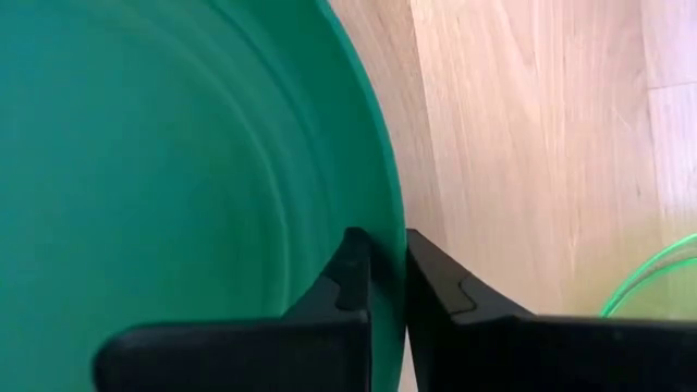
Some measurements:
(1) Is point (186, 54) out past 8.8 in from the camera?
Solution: no
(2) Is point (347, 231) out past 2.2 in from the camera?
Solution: yes
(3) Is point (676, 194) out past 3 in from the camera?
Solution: yes
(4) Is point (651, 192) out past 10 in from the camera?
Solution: no
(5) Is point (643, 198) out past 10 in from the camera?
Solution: no
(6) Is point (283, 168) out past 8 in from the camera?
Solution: no
